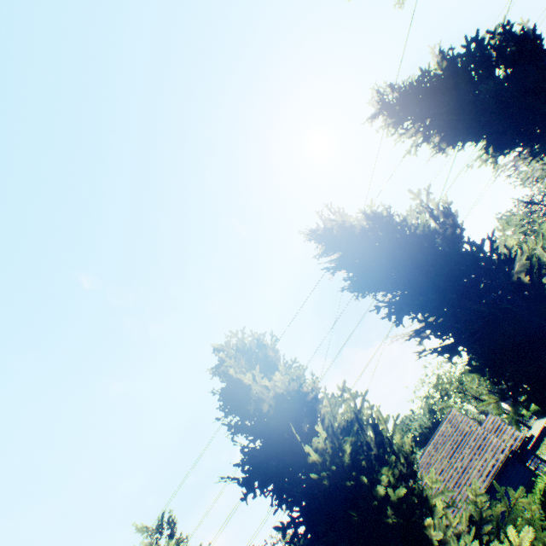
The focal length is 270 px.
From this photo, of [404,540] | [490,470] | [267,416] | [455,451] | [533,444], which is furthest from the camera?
[533,444]

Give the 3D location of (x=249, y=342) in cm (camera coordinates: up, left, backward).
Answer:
(-217, 73, -852)

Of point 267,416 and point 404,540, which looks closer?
point 404,540

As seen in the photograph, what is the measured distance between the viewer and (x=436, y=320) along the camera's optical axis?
21.7 feet

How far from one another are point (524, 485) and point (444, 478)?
542cm

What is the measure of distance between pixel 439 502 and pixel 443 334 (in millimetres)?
3275

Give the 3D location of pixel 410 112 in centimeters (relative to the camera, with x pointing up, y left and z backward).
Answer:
(518, -444, -879)

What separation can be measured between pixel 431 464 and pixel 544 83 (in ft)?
91.6

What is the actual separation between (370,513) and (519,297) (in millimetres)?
5324

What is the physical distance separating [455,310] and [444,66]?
769 centimetres

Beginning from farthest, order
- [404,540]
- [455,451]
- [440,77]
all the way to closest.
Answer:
[455,451] > [440,77] > [404,540]

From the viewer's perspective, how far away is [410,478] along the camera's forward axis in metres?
6.04

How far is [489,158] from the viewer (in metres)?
8.63

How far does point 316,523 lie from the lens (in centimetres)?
529

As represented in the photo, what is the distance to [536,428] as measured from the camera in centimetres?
5075

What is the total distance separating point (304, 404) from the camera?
23.9 ft

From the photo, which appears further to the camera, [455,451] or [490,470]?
[455,451]

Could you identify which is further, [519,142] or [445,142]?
[445,142]

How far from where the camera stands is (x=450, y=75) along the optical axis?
8.26 metres

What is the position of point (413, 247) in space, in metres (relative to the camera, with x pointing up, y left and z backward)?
(0.57, -3.15, -6.13)

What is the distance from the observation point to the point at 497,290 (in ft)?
20.1

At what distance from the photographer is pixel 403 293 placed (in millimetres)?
6918

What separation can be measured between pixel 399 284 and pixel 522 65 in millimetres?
6959
